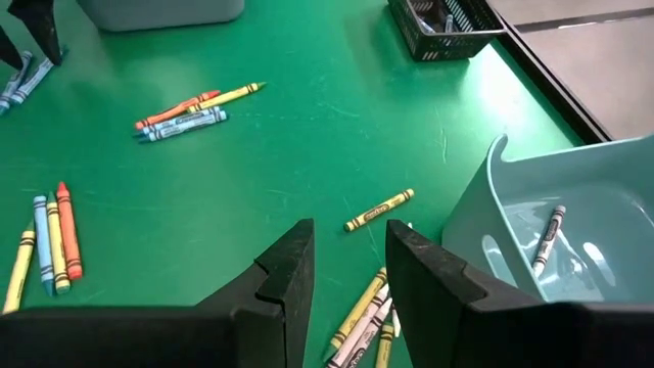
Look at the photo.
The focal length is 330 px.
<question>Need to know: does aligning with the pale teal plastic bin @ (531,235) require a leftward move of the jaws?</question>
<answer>Nope.</answer>
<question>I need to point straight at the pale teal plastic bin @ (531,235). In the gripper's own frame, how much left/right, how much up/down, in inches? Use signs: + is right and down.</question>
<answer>8, 4</answer>
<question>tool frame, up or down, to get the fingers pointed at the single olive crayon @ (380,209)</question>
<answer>down</answer>
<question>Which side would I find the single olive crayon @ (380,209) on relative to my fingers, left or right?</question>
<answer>right</answer>
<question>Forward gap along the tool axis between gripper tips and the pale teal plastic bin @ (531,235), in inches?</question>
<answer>7</answer>
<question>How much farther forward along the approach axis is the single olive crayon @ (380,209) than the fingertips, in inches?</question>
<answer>8</answer>
